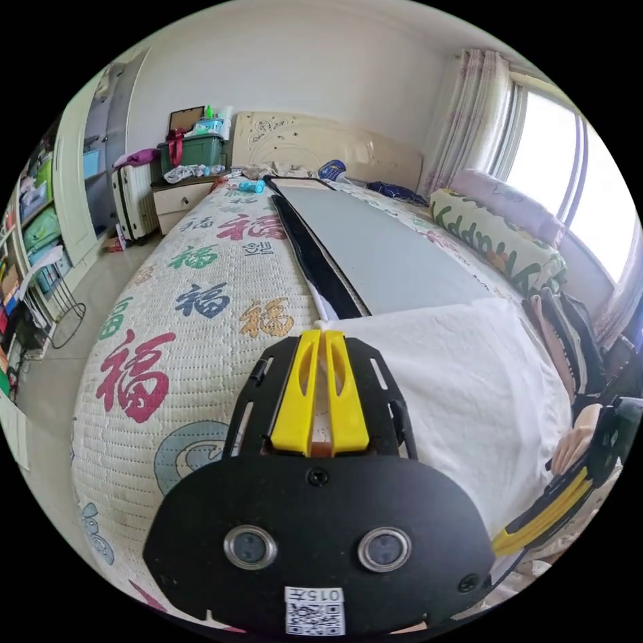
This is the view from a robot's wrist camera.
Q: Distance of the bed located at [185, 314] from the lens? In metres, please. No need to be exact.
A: Close to 0.25 m.
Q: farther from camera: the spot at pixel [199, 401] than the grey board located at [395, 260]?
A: no
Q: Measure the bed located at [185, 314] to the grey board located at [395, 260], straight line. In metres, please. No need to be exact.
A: Straight line: 0.48 m.
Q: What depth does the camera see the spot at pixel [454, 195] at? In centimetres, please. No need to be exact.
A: 108 cm.
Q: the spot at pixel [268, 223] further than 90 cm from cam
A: no
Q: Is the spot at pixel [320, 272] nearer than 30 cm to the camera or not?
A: no
